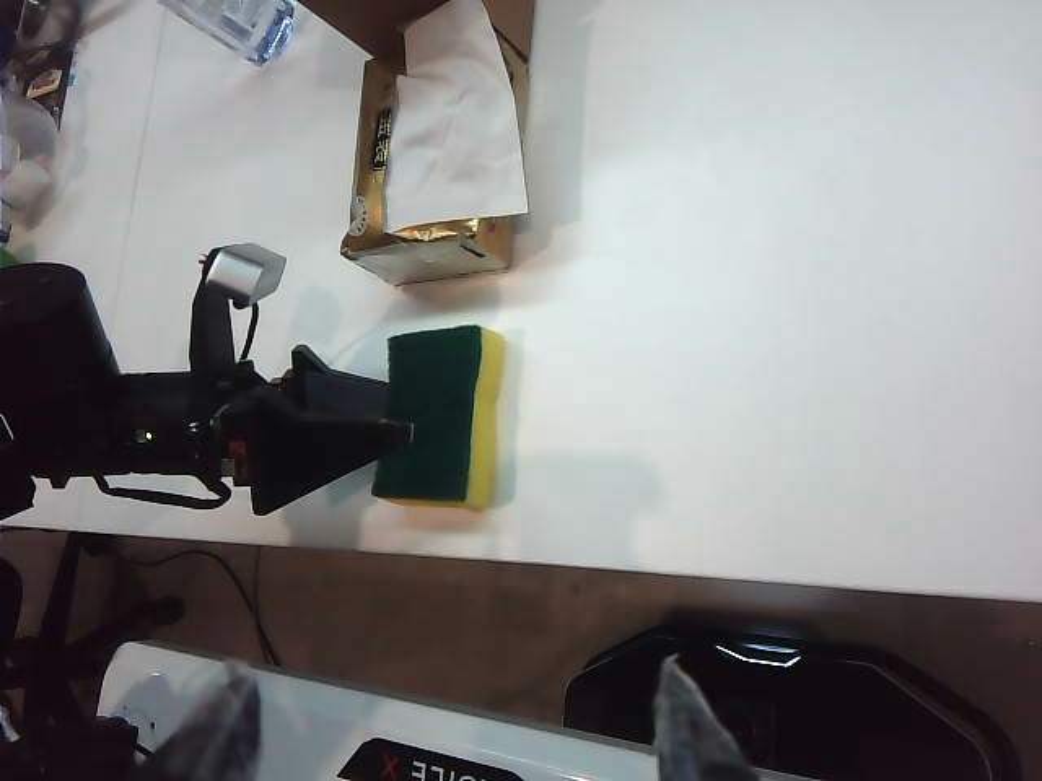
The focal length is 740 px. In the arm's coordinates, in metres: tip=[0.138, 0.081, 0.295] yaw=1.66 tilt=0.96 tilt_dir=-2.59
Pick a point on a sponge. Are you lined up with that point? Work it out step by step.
Sponge: pixel (440, 415)
Where the gripper would land if lowered vertically: (971, 615)
Offset right in the picture ~ -0.209 m
Offset up in the picture ~ 0.109 m
Picture right, in the arm's axes = (cos(yaw), sin(yaw)) = (cos(1.66), sin(1.66)) = (-0.089, 0.996)
Picture up, in the arm's axes = (-sin(yaw), cos(yaw)) = (-0.996, -0.089)
Move = offset right * picture right + offset up * picture up = -0.209 * (-0.089, 0.996) + 0.109 * (-0.996, -0.089) = (-0.090, -0.218) m
New position = tip + move = (0.138, 0.081) + (-0.090, -0.218) = (0.048, -0.137) m
Length of the move = sqrt((-0.090)**2 + (-0.218)**2) = 0.236 m
Lined up (within 0.02 m)? 0.236 >= 0.02, so no
